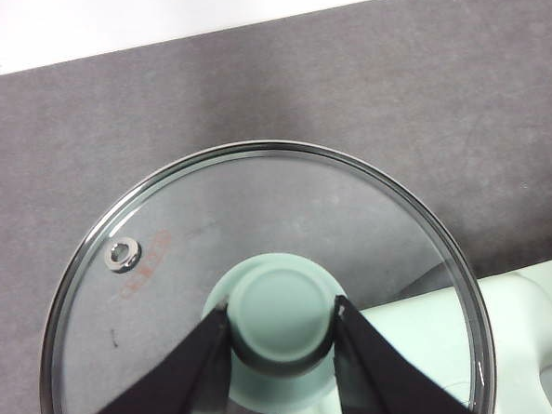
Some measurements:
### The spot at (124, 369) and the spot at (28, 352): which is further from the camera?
the spot at (28, 352)

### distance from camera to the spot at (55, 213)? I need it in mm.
380 mm

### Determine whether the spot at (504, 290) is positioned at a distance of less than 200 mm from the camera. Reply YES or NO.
NO

